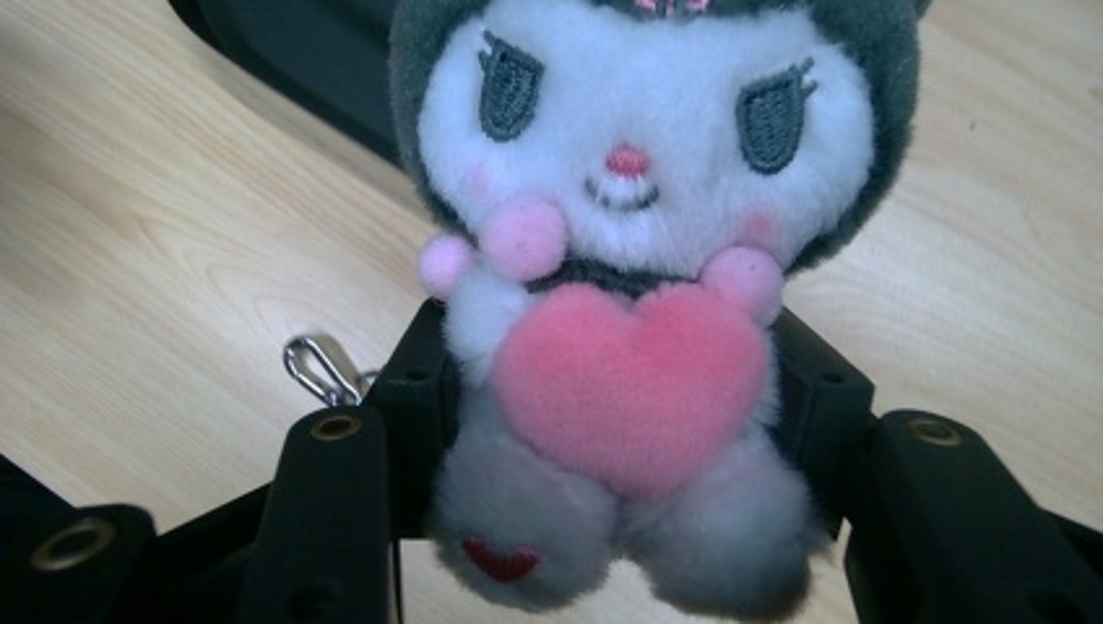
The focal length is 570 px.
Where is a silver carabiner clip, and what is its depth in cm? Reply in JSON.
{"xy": [342, 391], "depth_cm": 27.1}
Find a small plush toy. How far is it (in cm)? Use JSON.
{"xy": [654, 141], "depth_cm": 6.4}
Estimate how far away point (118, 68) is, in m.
0.29
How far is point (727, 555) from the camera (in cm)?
6.8
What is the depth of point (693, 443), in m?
0.07
